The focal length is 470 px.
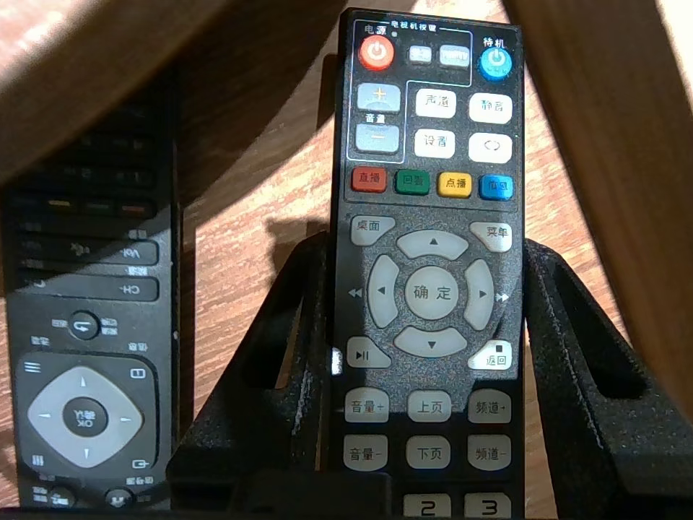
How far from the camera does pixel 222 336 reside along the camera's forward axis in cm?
15.9

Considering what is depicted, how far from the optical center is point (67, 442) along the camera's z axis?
0.480 feet

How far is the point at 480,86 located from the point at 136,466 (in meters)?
0.143

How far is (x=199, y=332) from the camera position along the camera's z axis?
0.525 feet

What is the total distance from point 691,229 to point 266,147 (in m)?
0.118

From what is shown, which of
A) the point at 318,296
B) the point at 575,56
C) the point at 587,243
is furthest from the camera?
the point at 587,243

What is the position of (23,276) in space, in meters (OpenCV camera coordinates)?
(-0.091, 0.005, 0.142)

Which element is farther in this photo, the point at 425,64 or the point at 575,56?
the point at 575,56

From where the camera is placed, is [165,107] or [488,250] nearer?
[488,250]

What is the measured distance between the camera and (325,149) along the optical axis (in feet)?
0.494

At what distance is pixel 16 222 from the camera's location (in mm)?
140

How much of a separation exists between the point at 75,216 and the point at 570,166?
0.146m

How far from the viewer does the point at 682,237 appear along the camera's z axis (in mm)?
100

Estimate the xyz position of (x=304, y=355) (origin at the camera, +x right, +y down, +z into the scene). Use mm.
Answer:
(-6, 15, 73)

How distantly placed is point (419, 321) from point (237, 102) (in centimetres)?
10.0

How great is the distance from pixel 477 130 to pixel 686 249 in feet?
0.190

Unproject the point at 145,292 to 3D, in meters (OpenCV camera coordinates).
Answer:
(-0.057, 0.009, 0.141)

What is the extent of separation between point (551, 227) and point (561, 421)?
8.8 centimetres

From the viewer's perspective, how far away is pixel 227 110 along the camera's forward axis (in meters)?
0.152

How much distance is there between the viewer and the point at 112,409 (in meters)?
0.144

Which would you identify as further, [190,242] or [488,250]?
[190,242]

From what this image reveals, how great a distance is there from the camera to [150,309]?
0.467 ft

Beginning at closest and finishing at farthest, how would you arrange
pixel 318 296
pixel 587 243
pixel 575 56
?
pixel 318 296 → pixel 575 56 → pixel 587 243
